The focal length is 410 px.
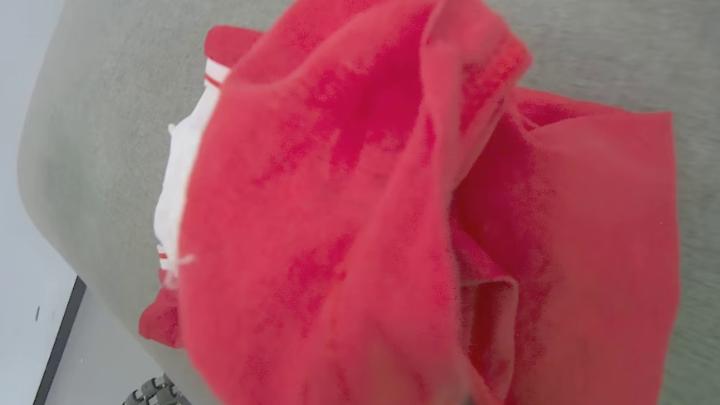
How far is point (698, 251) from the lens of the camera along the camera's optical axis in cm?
12.6

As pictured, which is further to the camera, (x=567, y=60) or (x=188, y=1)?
(x=188, y=1)

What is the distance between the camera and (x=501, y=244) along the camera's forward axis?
0.121 meters

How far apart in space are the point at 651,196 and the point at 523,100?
5.4 cm

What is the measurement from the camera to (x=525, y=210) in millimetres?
121

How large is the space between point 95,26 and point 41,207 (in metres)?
0.202

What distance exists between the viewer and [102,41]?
1.232 ft

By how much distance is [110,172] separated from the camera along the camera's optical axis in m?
0.339

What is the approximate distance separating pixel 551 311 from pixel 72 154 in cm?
43.4

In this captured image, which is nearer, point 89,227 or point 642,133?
point 642,133

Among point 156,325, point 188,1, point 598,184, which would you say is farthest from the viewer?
point 188,1

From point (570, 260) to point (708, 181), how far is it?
55 mm

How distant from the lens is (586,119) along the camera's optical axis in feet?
0.407

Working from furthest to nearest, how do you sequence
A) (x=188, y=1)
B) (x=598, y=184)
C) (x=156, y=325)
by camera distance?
(x=188, y=1) → (x=156, y=325) → (x=598, y=184)

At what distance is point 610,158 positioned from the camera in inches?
4.74

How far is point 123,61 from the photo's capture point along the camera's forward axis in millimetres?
344

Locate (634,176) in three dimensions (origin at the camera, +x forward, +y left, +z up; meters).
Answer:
(0.120, -0.082, 0.008)

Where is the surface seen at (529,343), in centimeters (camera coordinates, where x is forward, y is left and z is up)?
(11.7, -4.8, -4.0)

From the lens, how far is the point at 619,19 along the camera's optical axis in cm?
14.5

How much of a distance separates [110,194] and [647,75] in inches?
14.63

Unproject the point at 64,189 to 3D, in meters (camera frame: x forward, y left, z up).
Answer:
(0.400, 0.291, 0.013)
